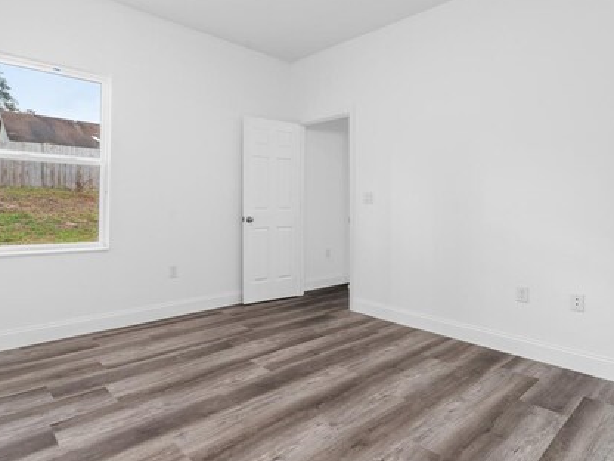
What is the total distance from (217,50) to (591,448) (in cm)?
430

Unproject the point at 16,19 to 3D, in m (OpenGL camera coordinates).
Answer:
(-2.28, 1.65, -2.81)

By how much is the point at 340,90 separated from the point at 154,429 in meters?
3.74

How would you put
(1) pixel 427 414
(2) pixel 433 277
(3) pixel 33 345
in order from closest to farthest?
(1) pixel 427 414 → (3) pixel 33 345 → (2) pixel 433 277

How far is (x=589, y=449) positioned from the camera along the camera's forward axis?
6.89 feet

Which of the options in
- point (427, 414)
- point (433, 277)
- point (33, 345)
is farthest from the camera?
point (433, 277)

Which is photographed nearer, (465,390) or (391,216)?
(465,390)

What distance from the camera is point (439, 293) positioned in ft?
12.3

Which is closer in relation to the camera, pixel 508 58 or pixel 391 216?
pixel 508 58

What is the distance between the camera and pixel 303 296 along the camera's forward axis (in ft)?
16.5

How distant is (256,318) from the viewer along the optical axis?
4002mm

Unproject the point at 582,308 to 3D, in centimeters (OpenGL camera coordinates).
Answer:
(188, -52, -304)

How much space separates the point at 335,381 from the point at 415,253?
1671mm

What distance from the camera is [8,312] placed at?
2920 mm

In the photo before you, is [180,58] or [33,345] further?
[180,58]

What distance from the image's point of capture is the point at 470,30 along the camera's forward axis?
3455mm

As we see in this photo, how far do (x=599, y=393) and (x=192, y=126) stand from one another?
3.84m

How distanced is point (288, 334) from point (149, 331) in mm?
1216

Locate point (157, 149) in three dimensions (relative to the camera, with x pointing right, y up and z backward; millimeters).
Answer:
(-1480, 795, -3747)

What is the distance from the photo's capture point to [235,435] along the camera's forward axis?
2021 mm

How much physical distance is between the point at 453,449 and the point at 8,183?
3.46m

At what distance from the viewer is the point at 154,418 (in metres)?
2.12

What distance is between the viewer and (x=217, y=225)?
4.31m
